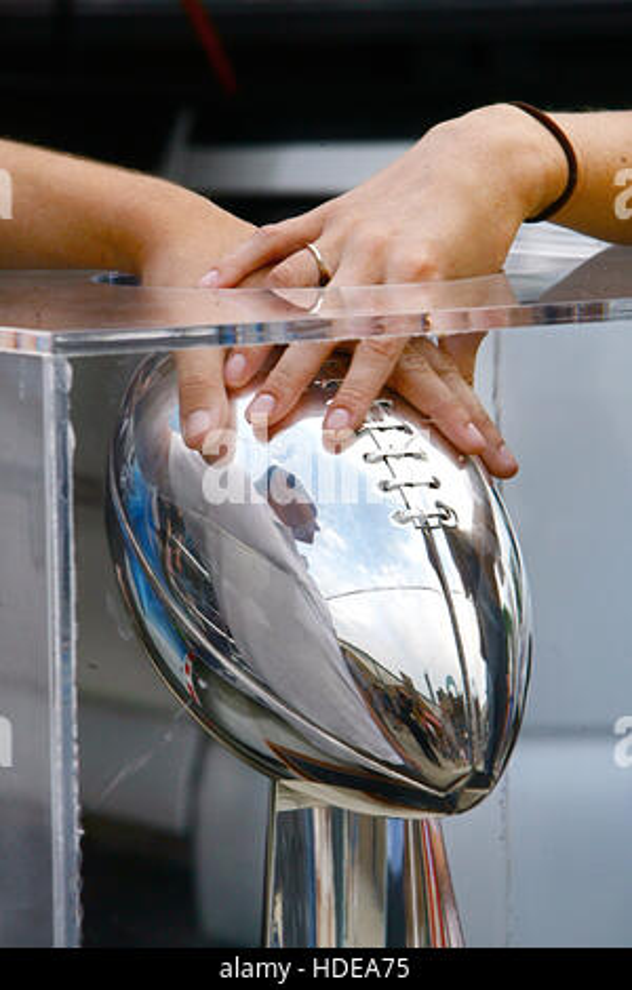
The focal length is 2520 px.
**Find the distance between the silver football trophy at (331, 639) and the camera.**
In this image, the depth of the silver football trophy at (331, 639) is roughly 133.8 cm.

